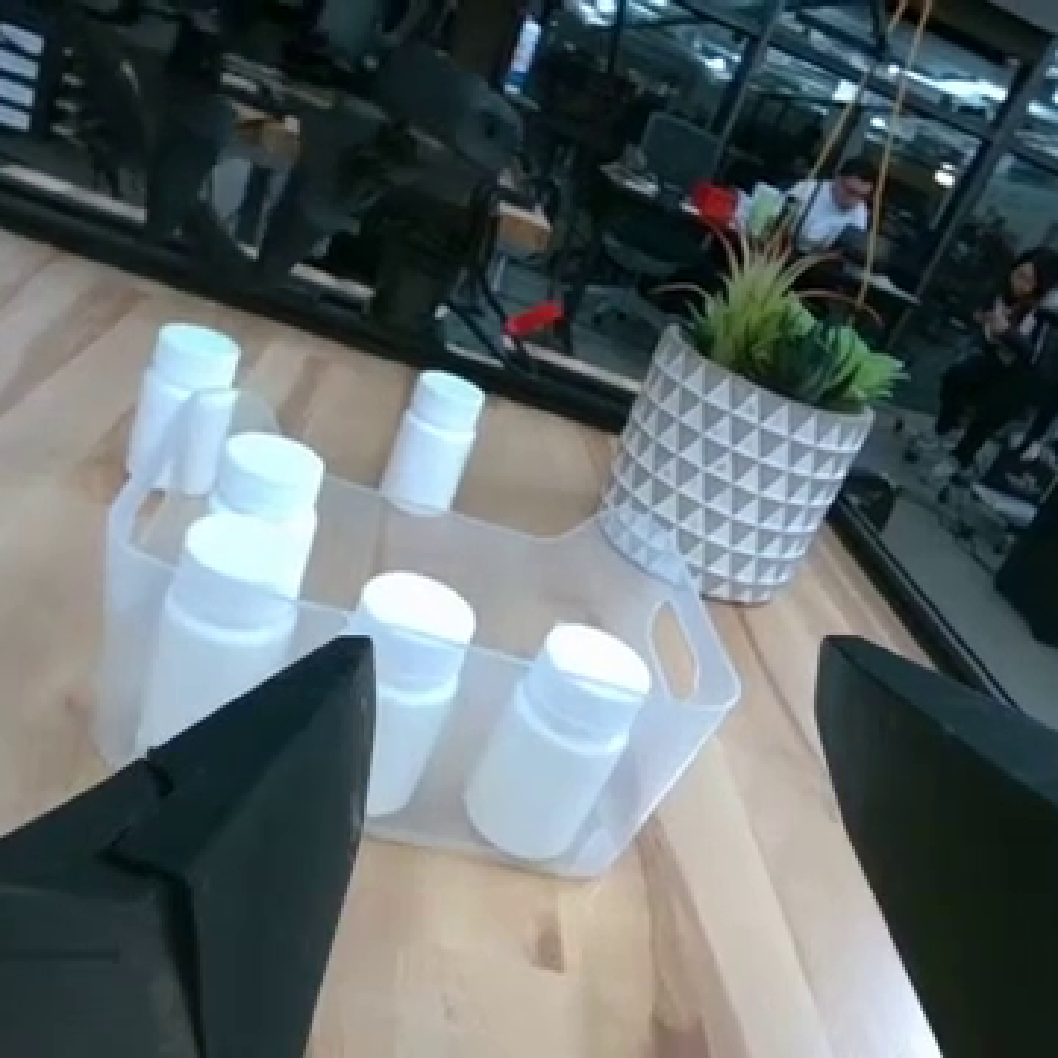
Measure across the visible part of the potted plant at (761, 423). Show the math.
Physical size: about 12.3 cm
Endpoints: (653, 365), (847, 469)
Size in the image = sqrt((847 - 653)^2 + (469 - 365)^2) = 220 px
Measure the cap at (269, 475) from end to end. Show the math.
Physical size: about 2.9 cm
Endpoints: (221, 468), (319, 484)
Size in the image = sqrt((319 - 221)^2 + (484 - 468)^2) = 99 px
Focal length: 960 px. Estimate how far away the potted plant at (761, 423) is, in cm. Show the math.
Depth = focal length * physical size / size in the image = 960 * 12.3 / 220 = 53.7 cm
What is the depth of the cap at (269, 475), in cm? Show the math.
Depth = focal length * physical size / size in the image = 960 * 2.9 / 99 = 28.1 cm
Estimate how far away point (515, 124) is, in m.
0.38
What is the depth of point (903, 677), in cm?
9.6
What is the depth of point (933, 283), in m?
4.32
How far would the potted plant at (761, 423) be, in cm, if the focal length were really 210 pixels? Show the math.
Depth = focal length * physical size / size in the image = 210 * 12.3 / 220 = 11.7 cm
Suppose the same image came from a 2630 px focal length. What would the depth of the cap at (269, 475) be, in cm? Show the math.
Depth = focal length * physical size / size in the image = 2630 * 2.9 / 99 = 77.0 cm
